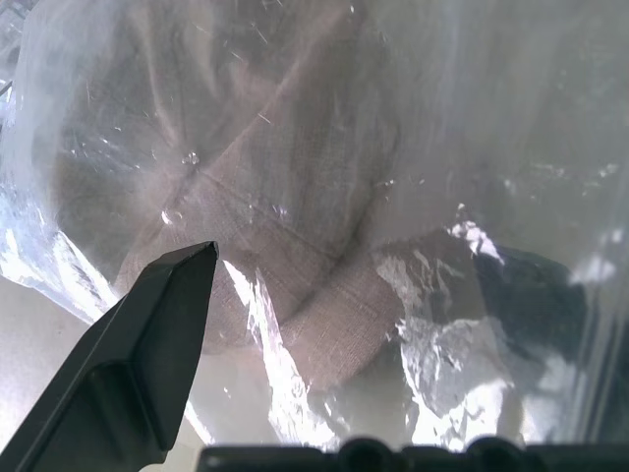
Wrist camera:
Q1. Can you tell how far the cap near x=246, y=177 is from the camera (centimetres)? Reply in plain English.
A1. Seen from the camera, the cap near x=246, y=177 lies at a depth of 10.8 centimetres.

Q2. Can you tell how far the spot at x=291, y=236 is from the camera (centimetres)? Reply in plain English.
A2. Seen from the camera, the spot at x=291, y=236 lies at a depth of 10.6 centimetres.

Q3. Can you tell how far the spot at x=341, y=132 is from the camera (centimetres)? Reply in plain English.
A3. Seen from the camera, the spot at x=341, y=132 lies at a depth of 10.5 centimetres.

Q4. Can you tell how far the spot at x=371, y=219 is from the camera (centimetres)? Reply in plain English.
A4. Seen from the camera, the spot at x=371, y=219 lies at a depth of 10.4 centimetres.

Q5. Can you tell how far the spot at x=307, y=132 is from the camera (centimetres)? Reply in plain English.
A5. Seen from the camera, the spot at x=307, y=132 lies at a depth of 10.5 centimetres.

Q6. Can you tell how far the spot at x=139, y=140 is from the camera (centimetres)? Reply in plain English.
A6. Seen from the camera, the spot at x=139, y=140 lies at a depth of 12.9 centimetres.

